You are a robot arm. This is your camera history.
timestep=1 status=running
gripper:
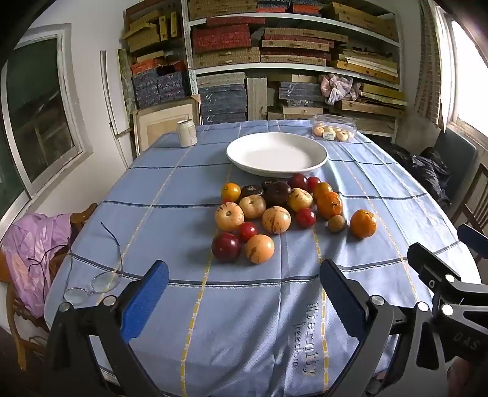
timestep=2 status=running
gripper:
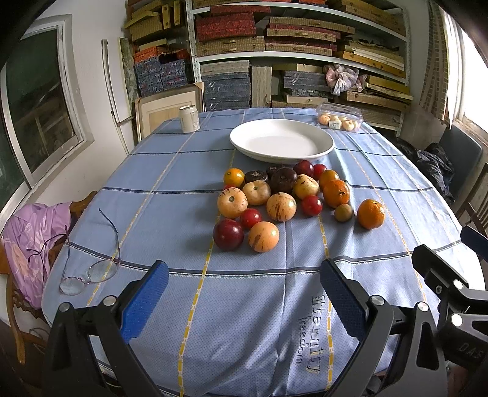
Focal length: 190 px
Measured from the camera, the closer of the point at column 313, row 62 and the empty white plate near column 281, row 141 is the empty white plate near column 281, row 141.
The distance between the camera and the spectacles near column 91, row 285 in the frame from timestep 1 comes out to 21 cm.
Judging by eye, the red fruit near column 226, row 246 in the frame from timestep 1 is 24 cm from the camera.
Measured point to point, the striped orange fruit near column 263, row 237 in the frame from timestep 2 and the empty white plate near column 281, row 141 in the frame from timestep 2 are 33 cm apart.
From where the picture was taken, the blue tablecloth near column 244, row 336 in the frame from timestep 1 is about 17 cm away.
